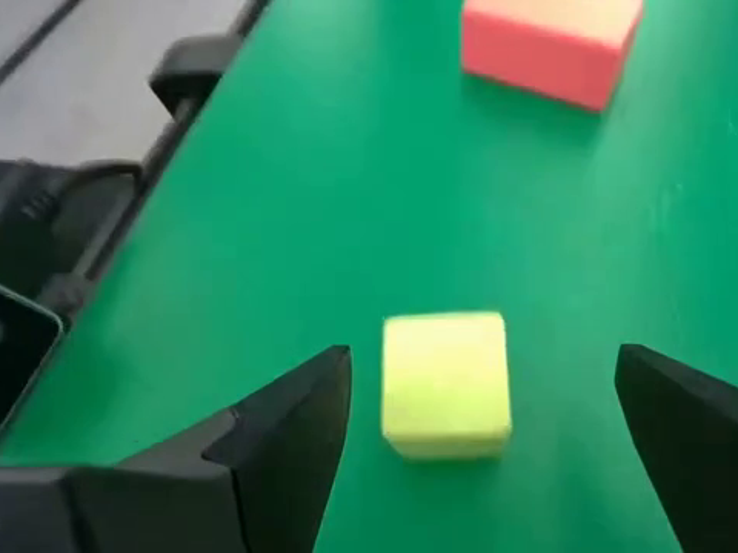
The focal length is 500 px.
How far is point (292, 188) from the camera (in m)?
0.19
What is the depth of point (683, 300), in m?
0.16
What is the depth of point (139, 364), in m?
0.16
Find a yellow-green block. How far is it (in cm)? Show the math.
Position in the image: (431, 354)
Edges: (383, 388), (506, 383)
Size in the image = √((506 - 383)² + (388 - 383)²) = 123 px
Actual size ≈ 2.9 cm
Depth = focal length × actual size / size in the image = 500 × 2.9 / 123 = 11.8 cm
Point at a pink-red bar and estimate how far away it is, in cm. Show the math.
Position in the image: (545, 45)
Edges: (463, 55), (626, 55)
Size in the image = 626 - 463 = 163 px
Actual size ≈ 6.4 cm
Depth = focal length × actual size / size in the image = 500 × 6.4 / 163 = 19.6 cm
